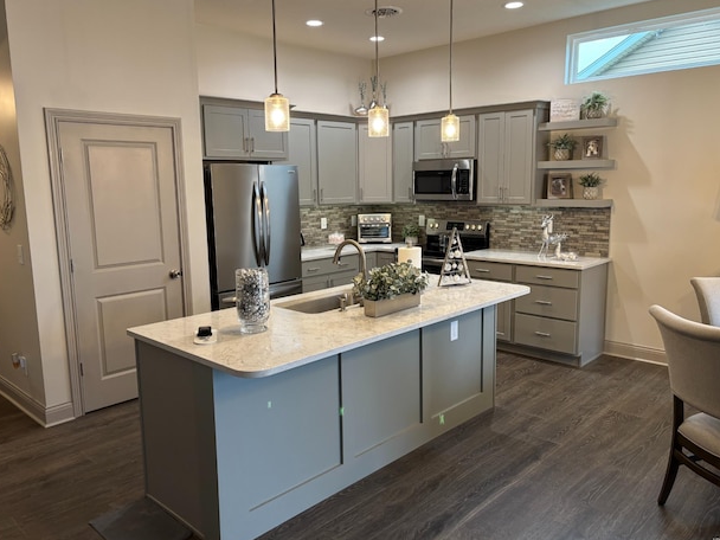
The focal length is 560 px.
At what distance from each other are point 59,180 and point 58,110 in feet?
1.45

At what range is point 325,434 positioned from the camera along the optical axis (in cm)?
274

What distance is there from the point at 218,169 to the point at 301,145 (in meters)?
1.38

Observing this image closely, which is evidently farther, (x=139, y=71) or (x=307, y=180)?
(x=307, y=180)

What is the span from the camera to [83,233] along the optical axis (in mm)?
3764

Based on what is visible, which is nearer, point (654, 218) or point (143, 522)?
point (143, 522)

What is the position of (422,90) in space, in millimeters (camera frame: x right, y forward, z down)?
(689, 6176, -1988)

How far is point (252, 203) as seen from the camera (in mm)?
4702

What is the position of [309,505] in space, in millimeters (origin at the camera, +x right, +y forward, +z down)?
(-243, 2710, 1134)

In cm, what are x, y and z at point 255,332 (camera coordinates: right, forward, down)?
(-49, 263, 29)

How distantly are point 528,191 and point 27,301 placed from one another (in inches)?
162

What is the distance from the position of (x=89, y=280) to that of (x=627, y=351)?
4.43 meters

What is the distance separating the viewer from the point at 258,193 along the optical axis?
4.73 metres

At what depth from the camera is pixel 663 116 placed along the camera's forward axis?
4.54 metres

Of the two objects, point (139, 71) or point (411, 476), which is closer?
point (411, 476)

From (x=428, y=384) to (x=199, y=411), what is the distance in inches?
55.9

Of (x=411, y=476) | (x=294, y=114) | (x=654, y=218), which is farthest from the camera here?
(x=294, y=114)

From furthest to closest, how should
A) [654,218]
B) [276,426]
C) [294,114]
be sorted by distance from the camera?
[294,114]
[654,218]
[276,426]

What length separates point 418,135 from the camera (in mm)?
5915

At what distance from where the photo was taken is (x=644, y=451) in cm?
326

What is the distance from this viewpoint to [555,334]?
4.78 m

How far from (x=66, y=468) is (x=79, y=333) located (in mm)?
970

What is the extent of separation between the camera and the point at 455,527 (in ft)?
8.45
